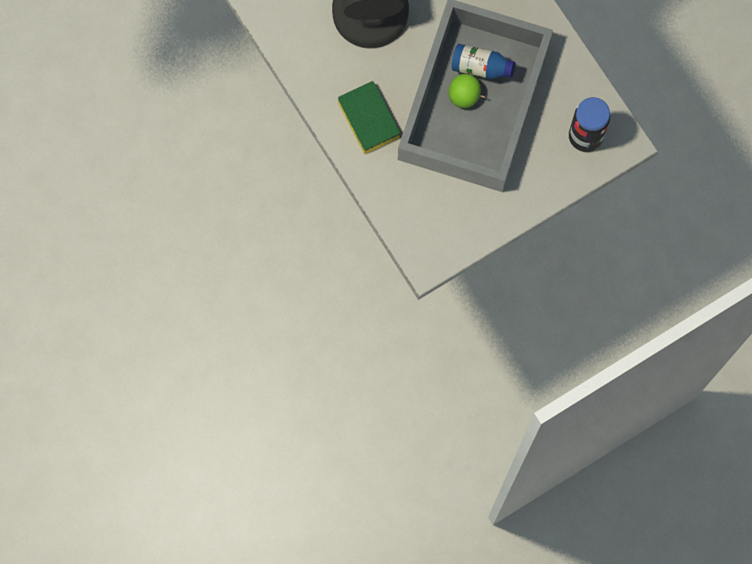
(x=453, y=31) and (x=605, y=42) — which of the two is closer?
(x=453, y=31)

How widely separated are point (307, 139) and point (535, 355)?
28.39 inches

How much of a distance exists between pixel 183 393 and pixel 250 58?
2.626ft

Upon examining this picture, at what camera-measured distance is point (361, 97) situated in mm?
3694

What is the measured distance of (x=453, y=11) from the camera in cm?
370.8

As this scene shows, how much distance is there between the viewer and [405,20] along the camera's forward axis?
372.7 centimetres

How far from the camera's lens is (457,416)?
4.49m

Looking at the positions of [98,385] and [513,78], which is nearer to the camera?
[513,78]

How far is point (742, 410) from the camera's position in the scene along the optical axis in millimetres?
4497

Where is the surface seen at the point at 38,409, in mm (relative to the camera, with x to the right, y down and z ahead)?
(-750, 283, 4499)

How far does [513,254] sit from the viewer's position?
180.31 inches

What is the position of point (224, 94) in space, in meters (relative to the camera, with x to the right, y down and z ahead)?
(-0.350, -0.433, 4.669)

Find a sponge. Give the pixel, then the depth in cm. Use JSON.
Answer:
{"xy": [368, 117], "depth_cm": 368.5}

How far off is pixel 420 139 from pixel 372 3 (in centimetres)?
28.6

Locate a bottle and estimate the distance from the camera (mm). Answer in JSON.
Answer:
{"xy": [481, 63], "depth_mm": 3659}

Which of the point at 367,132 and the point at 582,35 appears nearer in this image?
the point at 367,132

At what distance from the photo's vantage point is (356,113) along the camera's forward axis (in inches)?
145.16

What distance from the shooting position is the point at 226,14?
4.71 m

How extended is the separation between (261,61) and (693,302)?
113.6 centimetres
